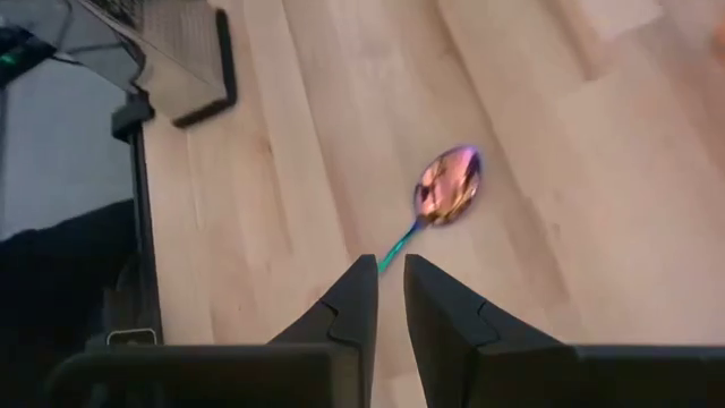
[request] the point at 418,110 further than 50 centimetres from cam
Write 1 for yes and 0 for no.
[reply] 0
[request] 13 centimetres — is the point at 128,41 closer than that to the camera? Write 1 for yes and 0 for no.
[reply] 0
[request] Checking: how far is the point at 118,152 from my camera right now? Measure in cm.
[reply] It's roughly 155.8 centimetres from the lens.
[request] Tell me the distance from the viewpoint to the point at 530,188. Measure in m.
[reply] The depth is 0.261 metres.
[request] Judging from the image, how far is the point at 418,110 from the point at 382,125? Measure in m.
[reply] Straight line: 0.032 metres.
